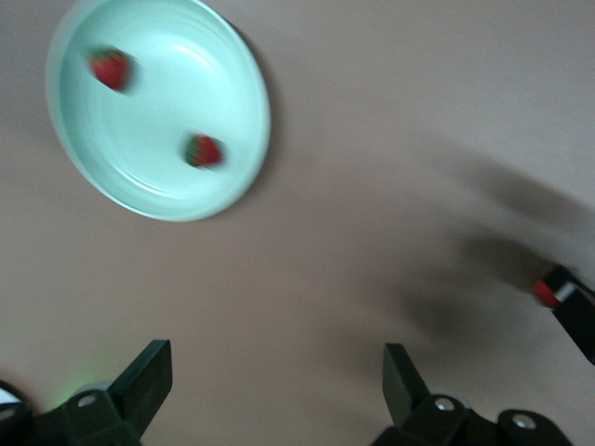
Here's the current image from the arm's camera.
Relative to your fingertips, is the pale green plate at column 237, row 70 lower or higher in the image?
higher
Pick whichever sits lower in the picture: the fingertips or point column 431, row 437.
point column 431, row 437
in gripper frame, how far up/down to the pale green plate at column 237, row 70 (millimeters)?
up: 185 millimeters
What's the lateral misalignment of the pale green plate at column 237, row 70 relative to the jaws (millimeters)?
left: 45 millimeters
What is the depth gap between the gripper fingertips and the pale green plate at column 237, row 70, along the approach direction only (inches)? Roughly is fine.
6 inches
